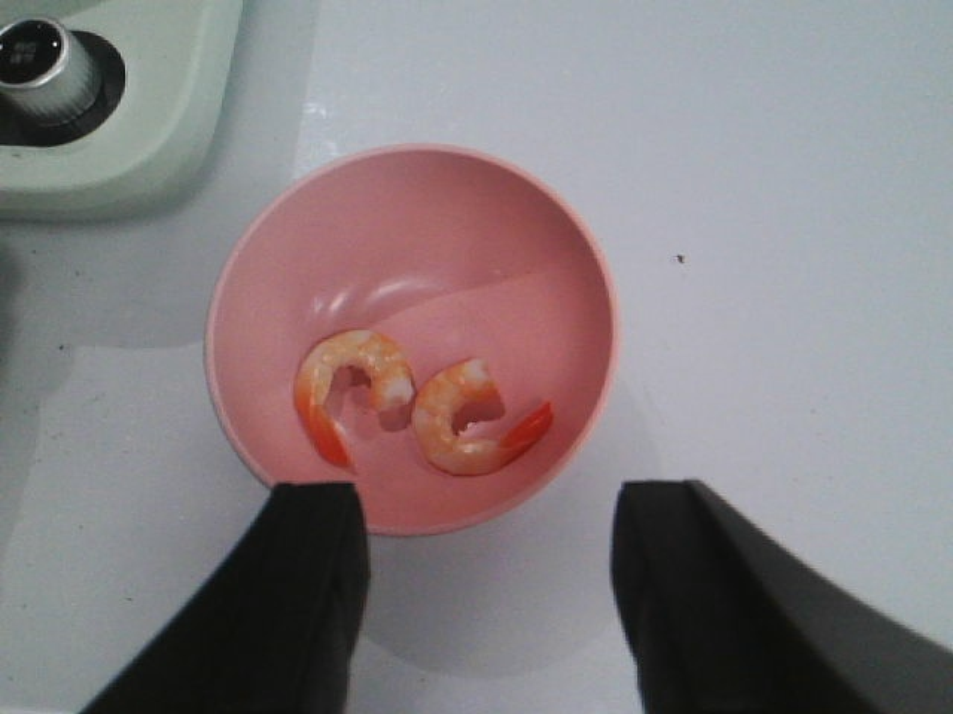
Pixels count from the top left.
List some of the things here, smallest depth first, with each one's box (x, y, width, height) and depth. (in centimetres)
light green appliance: [0, 0, 243, 220], 26.7 cm
orange shrimp: [411, 358, 143, 118], 26.8 cm
orange shrimp: [293, 330, 121, 137], 27.6 cm
pink bowl: [205, 144, 411, 392], 28.5 cm

